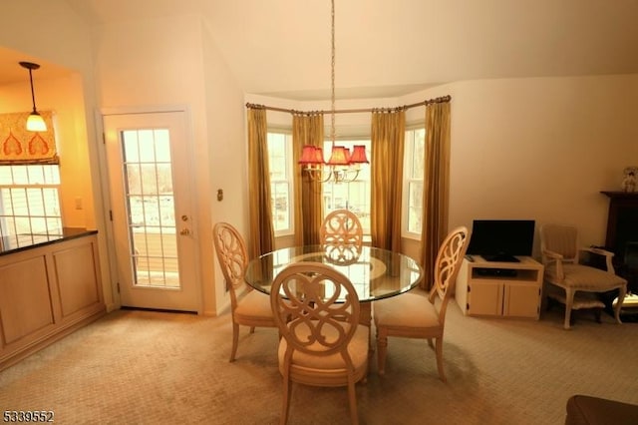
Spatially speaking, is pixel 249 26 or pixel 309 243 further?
pixel 309 243

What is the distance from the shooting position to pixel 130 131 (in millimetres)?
2973

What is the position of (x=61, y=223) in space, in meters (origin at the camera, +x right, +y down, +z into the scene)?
(-2.76, 0.12, 3.15)

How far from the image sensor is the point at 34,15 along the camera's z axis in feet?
8.07

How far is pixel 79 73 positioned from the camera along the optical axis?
282cm

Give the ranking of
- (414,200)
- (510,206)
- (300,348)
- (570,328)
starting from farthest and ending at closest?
(414,200), (510,206), (570,328), (300,348)

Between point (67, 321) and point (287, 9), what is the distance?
11.8ft

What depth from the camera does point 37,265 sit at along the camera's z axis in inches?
98.3

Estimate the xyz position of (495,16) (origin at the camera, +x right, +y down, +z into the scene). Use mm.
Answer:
(1643, -1819, 2734)

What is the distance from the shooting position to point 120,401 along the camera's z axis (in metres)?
1.95

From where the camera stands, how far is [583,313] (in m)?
3.11

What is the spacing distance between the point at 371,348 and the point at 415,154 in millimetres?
2592

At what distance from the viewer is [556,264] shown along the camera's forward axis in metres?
2.95

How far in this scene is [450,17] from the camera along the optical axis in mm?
2789

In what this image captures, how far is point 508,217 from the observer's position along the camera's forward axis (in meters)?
3.43

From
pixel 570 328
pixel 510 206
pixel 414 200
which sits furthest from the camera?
pixel 414 200

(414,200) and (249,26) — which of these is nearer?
(249,26)

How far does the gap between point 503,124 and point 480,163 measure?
0.48 metres

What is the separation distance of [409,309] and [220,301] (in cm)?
200

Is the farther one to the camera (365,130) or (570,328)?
(365,130)

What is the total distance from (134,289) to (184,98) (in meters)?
2.10

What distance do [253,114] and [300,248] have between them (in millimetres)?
1894

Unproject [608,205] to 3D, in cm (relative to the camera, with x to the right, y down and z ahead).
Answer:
(319, -8, 324)
